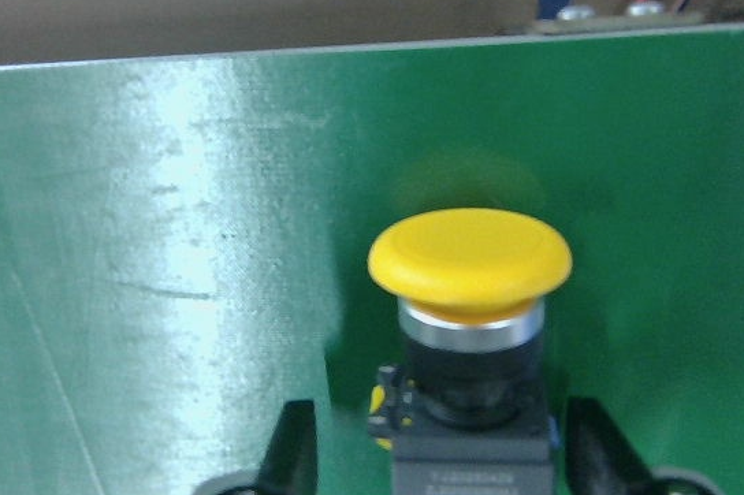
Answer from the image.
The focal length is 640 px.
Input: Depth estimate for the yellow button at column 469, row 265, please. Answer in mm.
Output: 124 mm
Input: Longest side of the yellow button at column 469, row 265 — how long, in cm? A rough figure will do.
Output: 4 cm
